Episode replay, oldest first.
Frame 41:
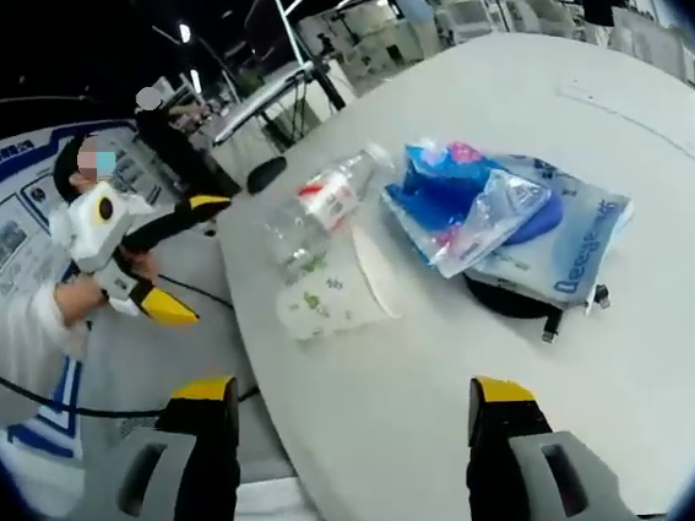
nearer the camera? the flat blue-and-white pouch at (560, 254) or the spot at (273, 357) The flat blue-and-white pouch at (560, 254).
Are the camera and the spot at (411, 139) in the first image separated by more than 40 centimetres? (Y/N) N.
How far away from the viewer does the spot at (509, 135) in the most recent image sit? Roughly 24.7 centimetres.
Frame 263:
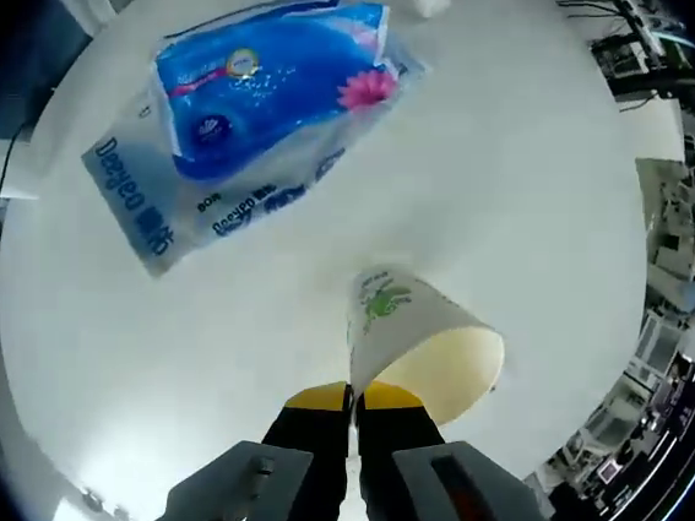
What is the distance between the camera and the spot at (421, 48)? Roughly 15.1 centimetres.
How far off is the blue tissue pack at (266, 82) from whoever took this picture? Roughly 11.5 centimetres.
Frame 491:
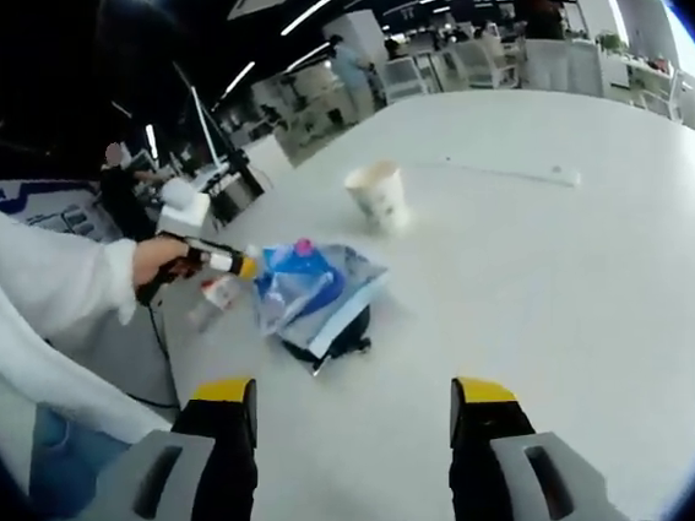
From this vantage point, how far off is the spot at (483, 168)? Roughly 36.1 centimetres.
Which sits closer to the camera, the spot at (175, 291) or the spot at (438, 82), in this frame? The spot at (175, 291).
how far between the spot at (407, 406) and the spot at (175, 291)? Roughly 62.3 centimetres.
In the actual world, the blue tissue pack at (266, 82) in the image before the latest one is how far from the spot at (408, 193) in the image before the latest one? Roughly 11.8 centimetres.
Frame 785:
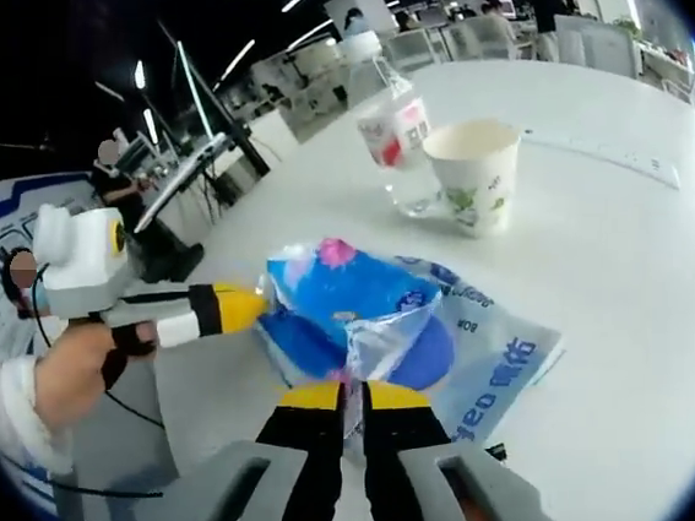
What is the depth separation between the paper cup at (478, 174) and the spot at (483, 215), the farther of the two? Roughly 2.8 centimetres.
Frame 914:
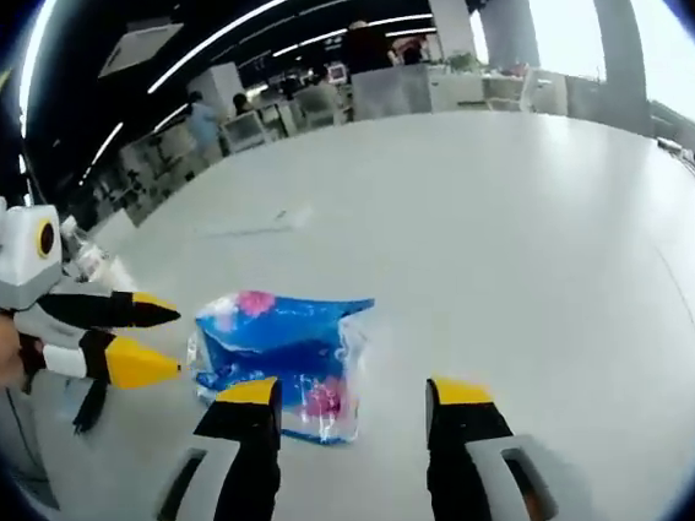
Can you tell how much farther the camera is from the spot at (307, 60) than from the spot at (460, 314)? Roughly 235.2 centimetres.
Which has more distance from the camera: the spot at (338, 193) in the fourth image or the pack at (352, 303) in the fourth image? The spot at (338, 193) in the fourth image.
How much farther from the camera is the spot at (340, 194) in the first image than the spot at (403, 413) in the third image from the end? 9.0 centimetres.
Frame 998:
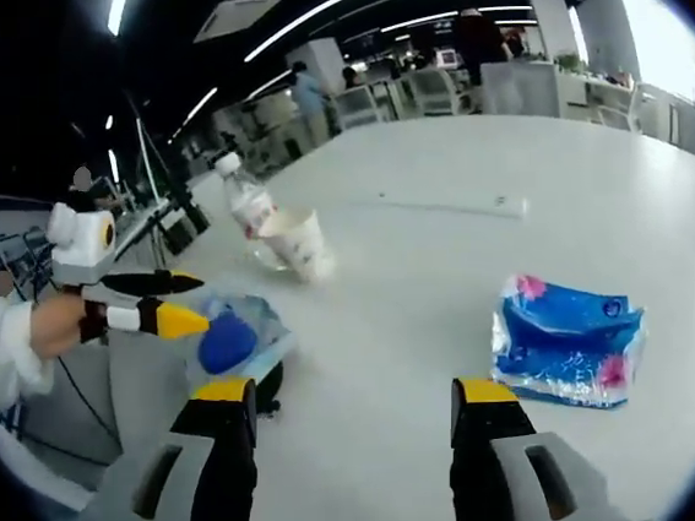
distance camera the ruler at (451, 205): Roughly 34.6 centimetres.
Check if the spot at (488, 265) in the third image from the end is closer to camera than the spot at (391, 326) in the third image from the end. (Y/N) N.
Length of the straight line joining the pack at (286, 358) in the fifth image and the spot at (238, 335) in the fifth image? Roughly 4.1 centimetres.
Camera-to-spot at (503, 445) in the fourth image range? Roughly 9.2 centimetres.
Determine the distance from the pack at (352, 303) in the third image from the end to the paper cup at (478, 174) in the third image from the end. Roughly 12.1 centimetres.
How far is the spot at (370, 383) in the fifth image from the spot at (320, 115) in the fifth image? Roughly 282.1 centimetres.
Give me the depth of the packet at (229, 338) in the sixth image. Roughly 24.1 centimetres.
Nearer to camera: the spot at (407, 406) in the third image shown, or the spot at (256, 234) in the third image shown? The spot at (407, 406) in the third image shown.
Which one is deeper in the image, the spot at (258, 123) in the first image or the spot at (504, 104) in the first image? The spot at (258, 123) in the first image.
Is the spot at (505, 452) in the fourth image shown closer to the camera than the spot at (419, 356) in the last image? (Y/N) Y.
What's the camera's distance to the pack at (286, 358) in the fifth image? Roughly 16.0 centimetres.
